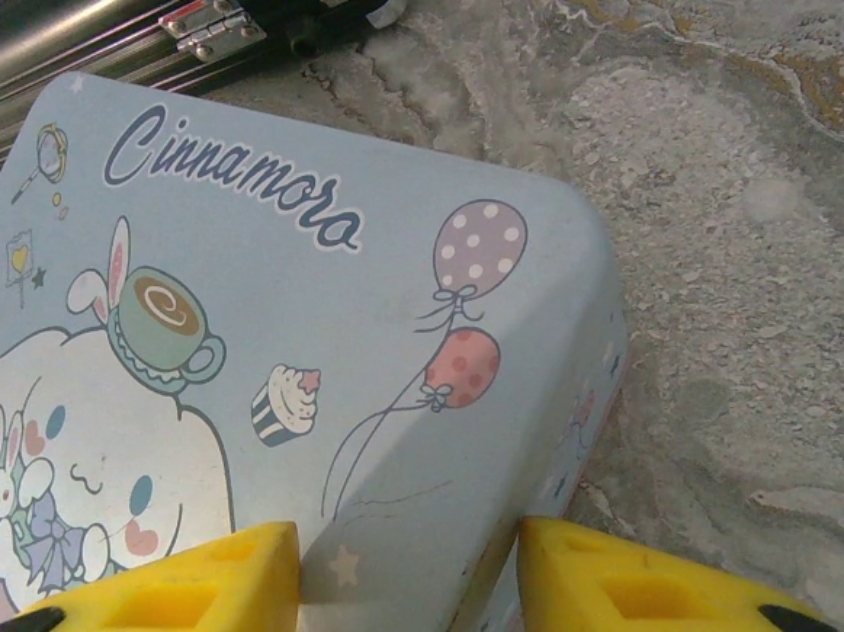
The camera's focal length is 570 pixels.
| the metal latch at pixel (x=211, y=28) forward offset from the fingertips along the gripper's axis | 6.2 inches |
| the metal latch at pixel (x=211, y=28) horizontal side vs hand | left |
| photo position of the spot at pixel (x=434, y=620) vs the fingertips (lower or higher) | lower |
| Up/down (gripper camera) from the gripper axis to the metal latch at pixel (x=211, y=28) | up |
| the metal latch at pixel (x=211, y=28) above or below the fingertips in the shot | above |
